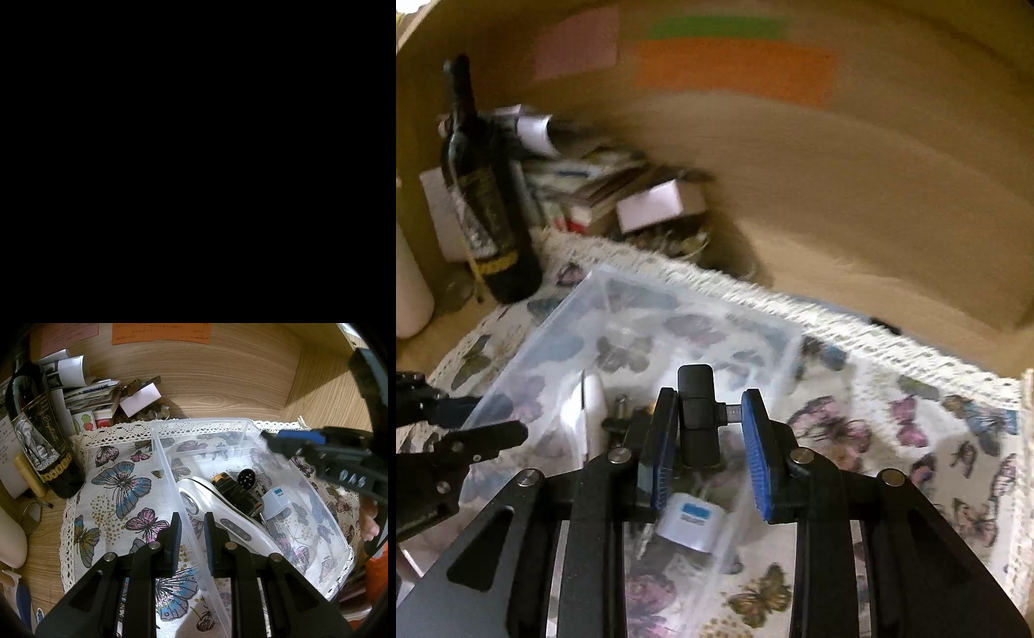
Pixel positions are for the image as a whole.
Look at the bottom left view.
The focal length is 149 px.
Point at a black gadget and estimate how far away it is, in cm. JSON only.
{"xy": [237, 492], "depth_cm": 18.4}
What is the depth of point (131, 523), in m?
0.16
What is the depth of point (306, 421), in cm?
34.1
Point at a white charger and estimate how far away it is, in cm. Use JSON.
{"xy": [276, 501], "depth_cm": 16.5}
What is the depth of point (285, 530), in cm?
17.6
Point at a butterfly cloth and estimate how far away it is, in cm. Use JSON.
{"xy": [121, 482], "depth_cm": 19.8}
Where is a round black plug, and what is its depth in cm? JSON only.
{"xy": [248, 477], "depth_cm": 21.0}
